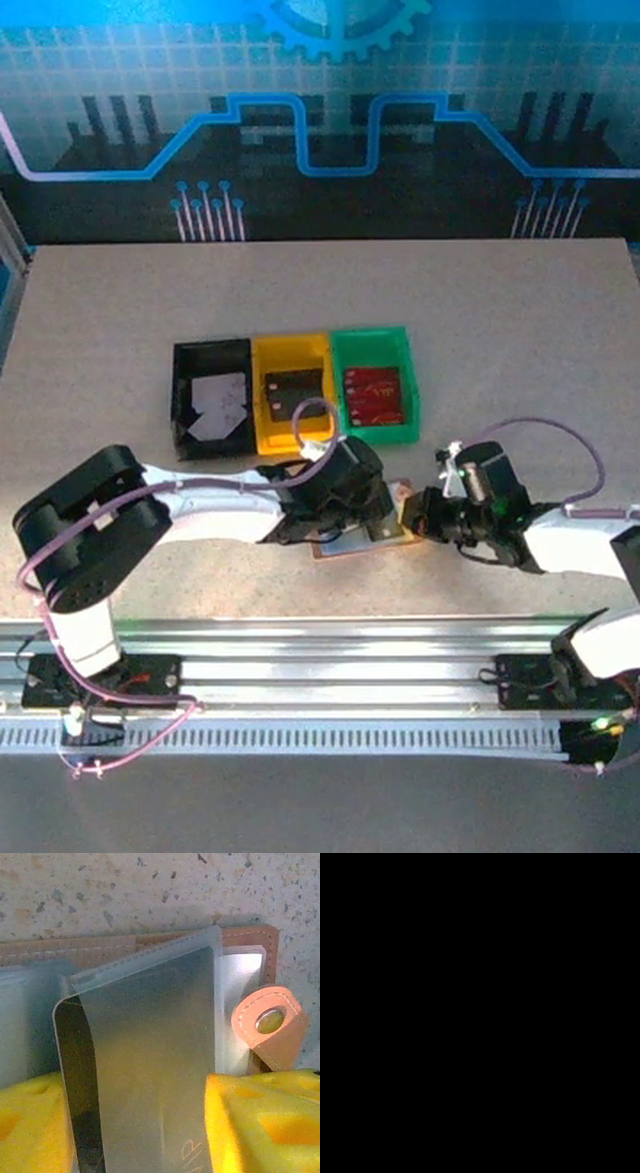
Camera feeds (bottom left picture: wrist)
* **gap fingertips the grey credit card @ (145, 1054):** 1 centimeter
